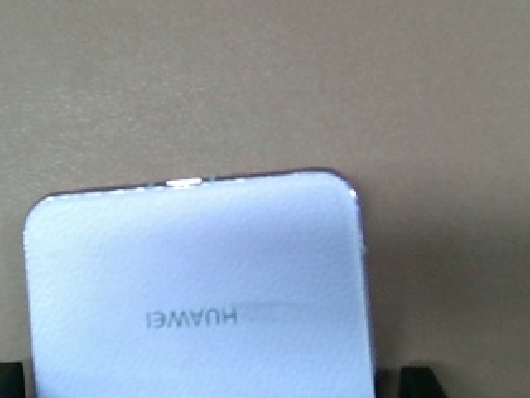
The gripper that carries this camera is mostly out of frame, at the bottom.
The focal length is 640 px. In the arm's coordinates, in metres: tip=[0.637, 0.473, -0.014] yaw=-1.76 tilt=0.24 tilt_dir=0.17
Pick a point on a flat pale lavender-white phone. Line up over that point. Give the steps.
Flat pale lavender-white phone: pixel (202, 364)
Where the gripper would land: (218, 383)
Gap right in the image ≈ 0.000 m
Gap up in the image ≈ 0.011 m
Image right, in the arm's axes = (cos(yaw), sin(yaw)) = (cos(-1.76), sin(-1.76)) = (-0.188, -0.982)
Image up, in the arm's axes = (-sin(yaw), cos(yaw)) = (0.982, -0.188)
Move = gap right · image right + gap up · image up = 0.000 · (-0.188, -0.982) + 0.011 · (0.982, -0.188) = (0.011, -0.002) m
New position = tip + move = (0.637, 0.473) + (0.011, -0.002) = (0.648, 0.471) m
Distance to move = √(0.011² + (-0.002)²) = 0.011 m
Already lined up (within 0.02 m)? 0.011 < 0.02, so yes
